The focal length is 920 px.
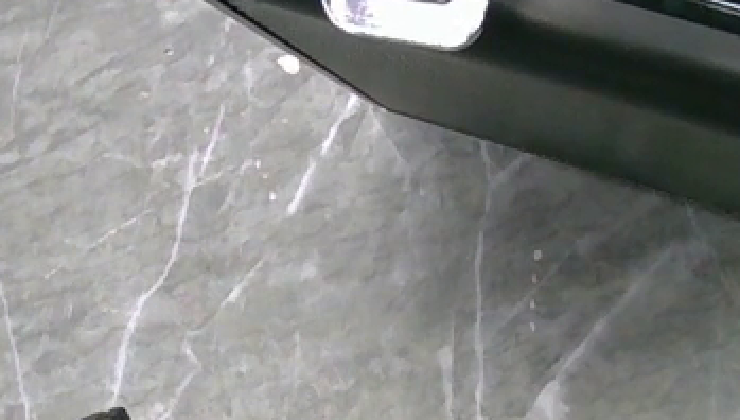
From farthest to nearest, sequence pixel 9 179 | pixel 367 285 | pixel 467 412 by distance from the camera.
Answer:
pixel 9 179 → pixel 367 285 → pixel 467 412

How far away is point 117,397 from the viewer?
14.24 inches

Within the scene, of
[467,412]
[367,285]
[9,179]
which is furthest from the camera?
[9,179]

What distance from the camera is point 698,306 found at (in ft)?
1.159

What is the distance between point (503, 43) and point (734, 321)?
24.1 centimetres

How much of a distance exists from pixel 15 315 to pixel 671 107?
30.3cm

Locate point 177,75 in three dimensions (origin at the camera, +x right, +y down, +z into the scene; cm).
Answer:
(-8.2, -5.7, 41.2)

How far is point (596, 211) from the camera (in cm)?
37.2

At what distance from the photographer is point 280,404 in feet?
1.163

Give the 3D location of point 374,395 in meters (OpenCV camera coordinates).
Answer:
(0.002, 0.073, 0.352)

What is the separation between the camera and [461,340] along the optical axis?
0.357 metres

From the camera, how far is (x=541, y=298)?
360mm

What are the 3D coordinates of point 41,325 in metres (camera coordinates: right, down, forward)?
(-0.132, 0.047, 0.375)

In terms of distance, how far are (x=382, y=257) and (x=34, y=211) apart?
0.147m

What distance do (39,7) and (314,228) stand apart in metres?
0.165

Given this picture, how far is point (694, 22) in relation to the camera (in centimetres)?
14.4

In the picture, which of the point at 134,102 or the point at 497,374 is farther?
the point at 134,102

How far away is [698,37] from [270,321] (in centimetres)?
25.2

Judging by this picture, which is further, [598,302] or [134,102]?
[134,102]

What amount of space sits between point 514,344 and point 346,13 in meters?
0.237

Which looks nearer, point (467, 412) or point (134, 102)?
point (467, 412)

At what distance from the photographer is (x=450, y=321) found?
36.0cm

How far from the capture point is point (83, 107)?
41.0 cm
